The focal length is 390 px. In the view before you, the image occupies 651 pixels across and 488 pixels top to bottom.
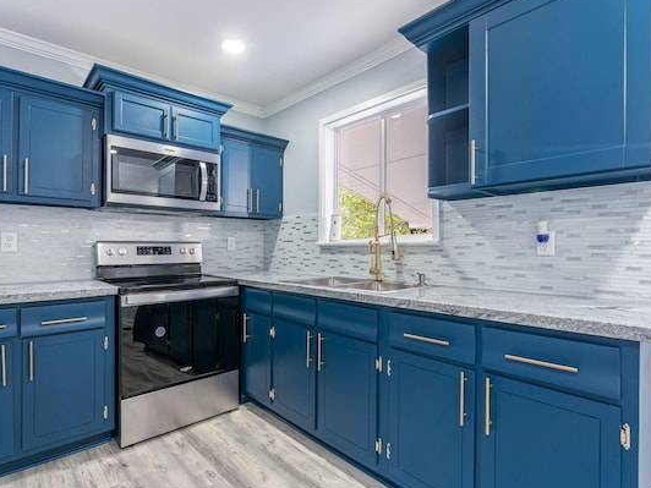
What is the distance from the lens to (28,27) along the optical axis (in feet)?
7.50

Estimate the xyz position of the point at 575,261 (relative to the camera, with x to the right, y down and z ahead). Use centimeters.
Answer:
(114, 8, 182)

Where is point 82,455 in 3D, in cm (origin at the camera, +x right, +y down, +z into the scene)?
(-136, 119, 209)

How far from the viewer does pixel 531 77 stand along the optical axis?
166cm

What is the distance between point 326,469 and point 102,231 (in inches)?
85.5

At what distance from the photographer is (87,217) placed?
8.67 feet

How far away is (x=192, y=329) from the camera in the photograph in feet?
8.11

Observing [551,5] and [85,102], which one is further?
[85,102]

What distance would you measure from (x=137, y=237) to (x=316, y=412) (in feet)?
6.03

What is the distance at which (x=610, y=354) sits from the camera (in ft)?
3.95

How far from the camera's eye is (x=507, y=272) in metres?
2.05

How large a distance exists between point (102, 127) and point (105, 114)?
0.09m

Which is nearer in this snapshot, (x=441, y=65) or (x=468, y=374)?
(x=468, y=374)

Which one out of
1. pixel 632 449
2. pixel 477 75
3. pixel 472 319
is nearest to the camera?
pixel 632 449

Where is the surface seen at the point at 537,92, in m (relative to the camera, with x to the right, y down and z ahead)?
(0.87, -0.63, 1.64)

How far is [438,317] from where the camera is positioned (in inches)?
64.7

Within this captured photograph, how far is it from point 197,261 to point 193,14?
5.83 feet

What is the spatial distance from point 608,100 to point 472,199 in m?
0.80

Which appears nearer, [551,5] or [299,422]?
[551,5]

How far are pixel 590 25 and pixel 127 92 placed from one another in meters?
2.48

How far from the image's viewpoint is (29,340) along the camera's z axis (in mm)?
1920

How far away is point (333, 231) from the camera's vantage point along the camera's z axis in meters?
3.12

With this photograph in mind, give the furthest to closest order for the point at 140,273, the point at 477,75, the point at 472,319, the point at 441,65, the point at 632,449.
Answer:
1. the point at 140,273
2. the point at 441,65
3. the point at 477,75
4. the point at 472,319
5. the point at 632,449
